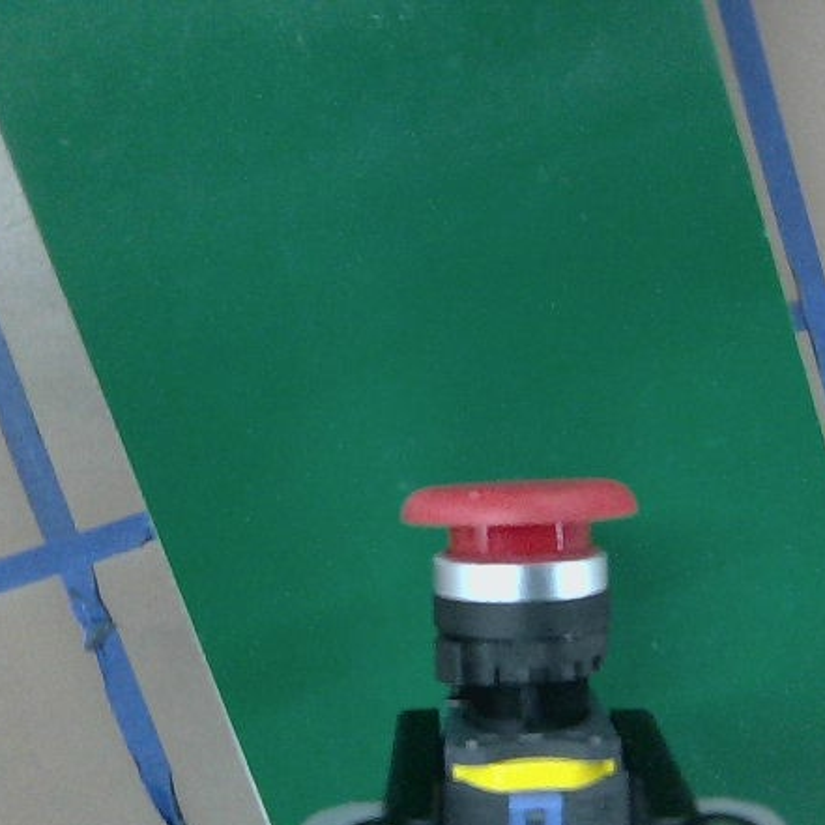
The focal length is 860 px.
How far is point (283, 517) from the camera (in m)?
0.19
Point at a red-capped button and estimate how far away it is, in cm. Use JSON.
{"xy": [507, 519], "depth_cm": 14.1}
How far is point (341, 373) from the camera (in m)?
0.19
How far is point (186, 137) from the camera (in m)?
0.18
